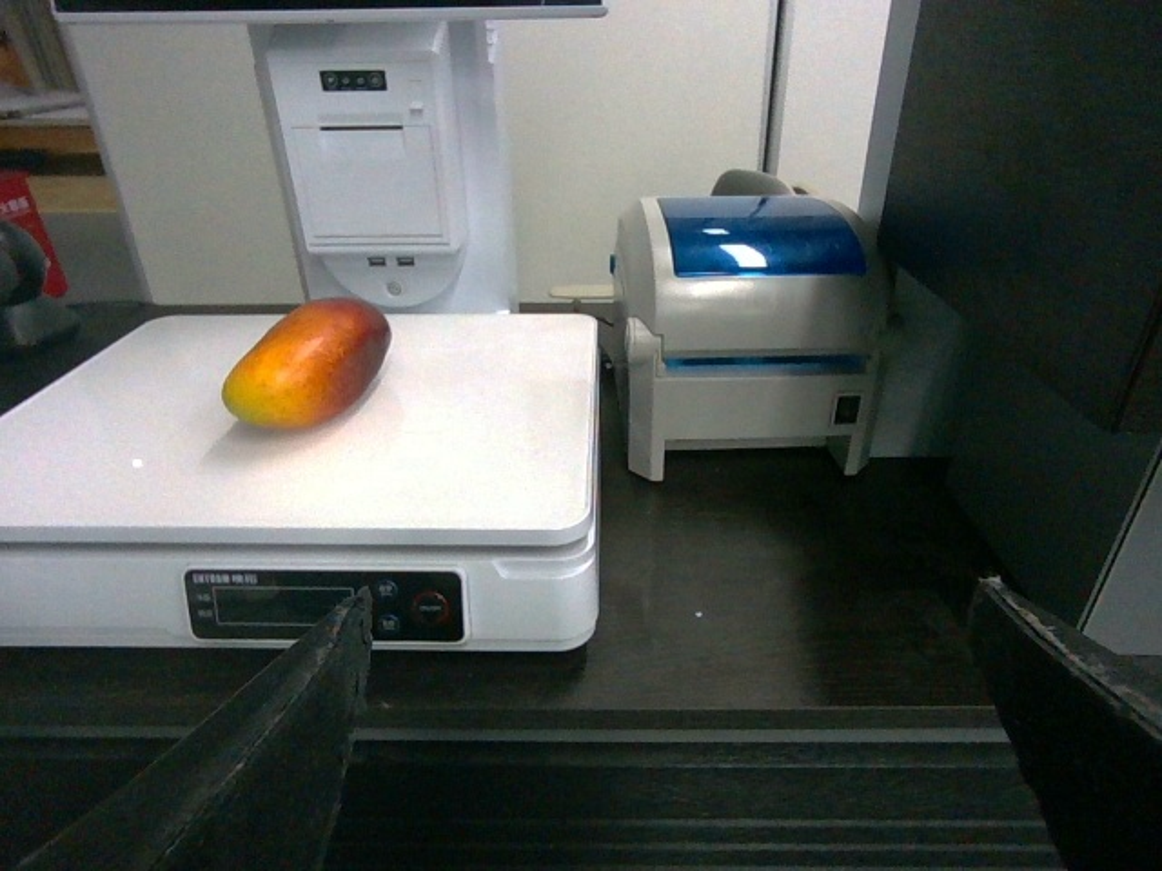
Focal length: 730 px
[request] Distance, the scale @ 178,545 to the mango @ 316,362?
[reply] 11.4 cm.
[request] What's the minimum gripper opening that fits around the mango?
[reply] 5.9 cm.
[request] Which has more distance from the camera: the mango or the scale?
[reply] The mango.
